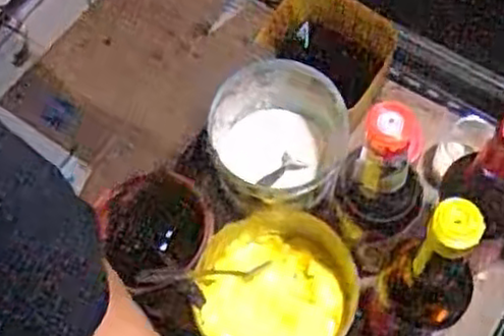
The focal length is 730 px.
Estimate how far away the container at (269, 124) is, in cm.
66.8
